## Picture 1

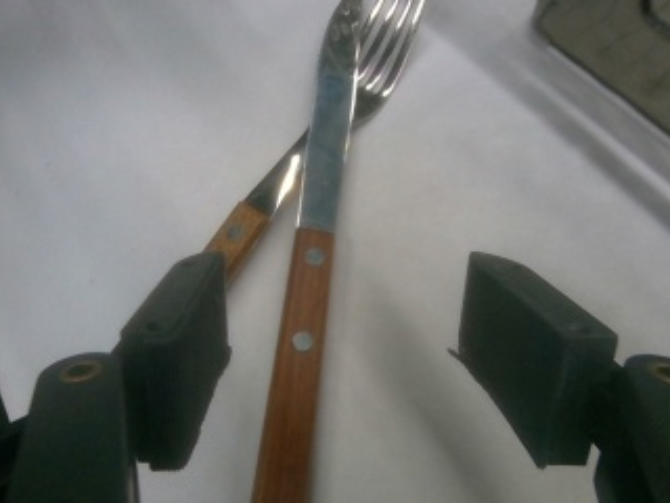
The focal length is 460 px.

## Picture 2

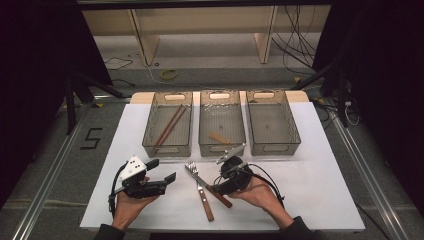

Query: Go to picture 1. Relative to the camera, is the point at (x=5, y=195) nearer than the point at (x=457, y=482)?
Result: nope
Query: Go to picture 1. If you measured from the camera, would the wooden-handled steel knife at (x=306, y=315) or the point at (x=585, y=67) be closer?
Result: wooden-handled steel knife at (x=306, y=315)
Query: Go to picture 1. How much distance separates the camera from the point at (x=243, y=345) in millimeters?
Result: 153
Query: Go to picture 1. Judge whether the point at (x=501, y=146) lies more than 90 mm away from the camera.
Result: yep
